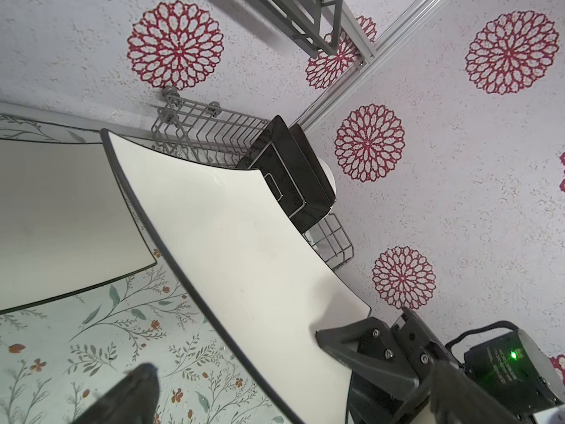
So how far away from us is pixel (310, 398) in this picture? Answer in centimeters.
I'd say 16.9 centimeters.
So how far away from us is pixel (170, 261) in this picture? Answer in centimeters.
I'd say 16.5 centimeters.
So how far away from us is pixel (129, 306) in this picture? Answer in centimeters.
I'd say 40.4 centimeters.
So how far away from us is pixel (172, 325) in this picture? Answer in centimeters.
I'd say 43.3 centimeters.
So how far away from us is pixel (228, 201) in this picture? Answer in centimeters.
I'd say 26.0 centimeters.
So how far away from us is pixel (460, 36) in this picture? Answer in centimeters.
I'd say 67.6 centimeters.
